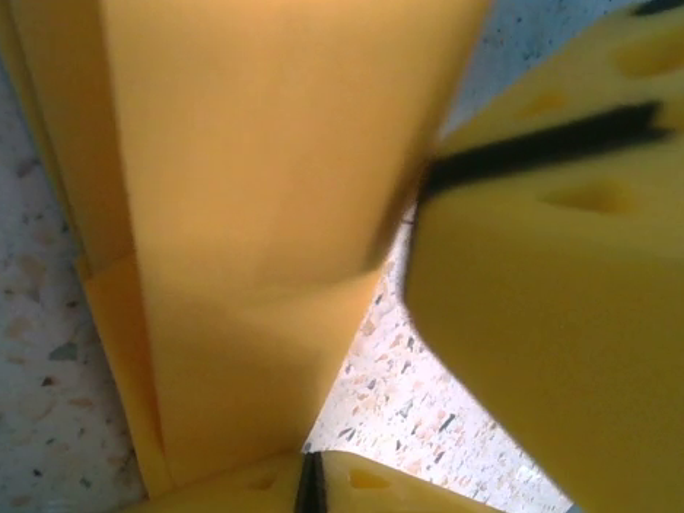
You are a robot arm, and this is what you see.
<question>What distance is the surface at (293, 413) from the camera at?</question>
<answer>7.8 cm</answer>
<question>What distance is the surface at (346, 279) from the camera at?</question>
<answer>6.4 cm</answer>
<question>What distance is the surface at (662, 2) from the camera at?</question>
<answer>7.2 cm</answer>
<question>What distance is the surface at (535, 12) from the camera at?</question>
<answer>10.0 cm</answer>
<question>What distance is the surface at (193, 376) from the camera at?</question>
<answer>6.1 cm</answer>
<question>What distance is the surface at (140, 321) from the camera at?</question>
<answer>5.8 cm</answer>
